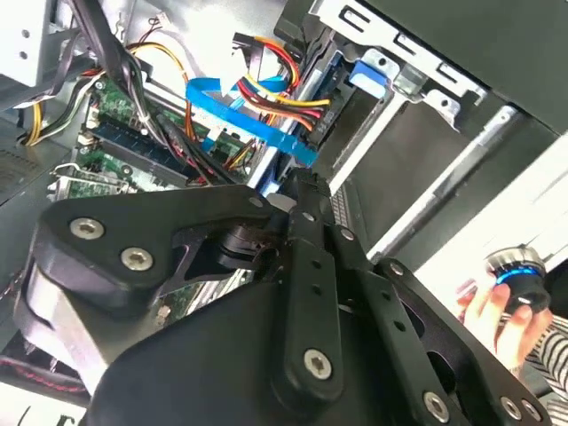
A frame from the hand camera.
In the real scene, pixel [429, 177] and pixel [440, 259] are separated by 0.252m, point to point.
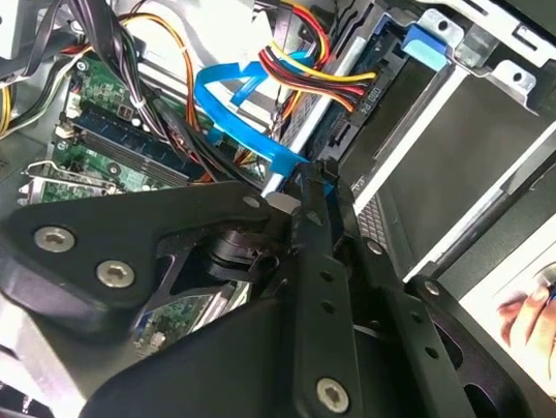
In the real scene, pixel [517, 300] and pixel [331, 4] are separated by 0.352m, point to point.
